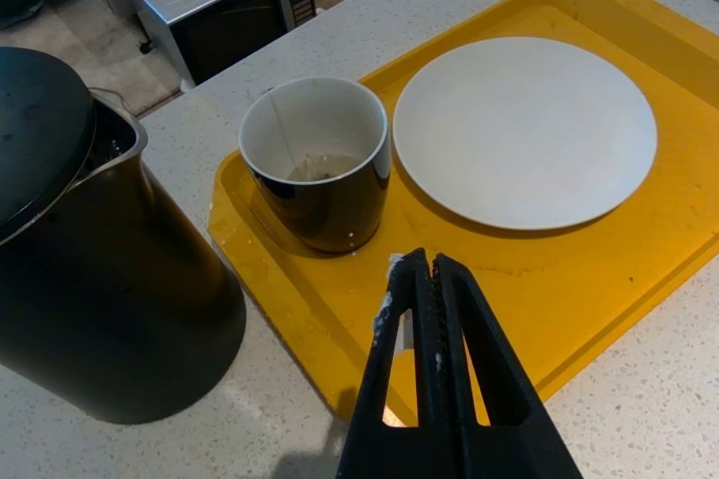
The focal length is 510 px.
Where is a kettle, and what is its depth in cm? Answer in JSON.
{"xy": [34, 238], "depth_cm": 19.3}
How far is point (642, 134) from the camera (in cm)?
39.5
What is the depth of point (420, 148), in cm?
40.3
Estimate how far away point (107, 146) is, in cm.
21.8
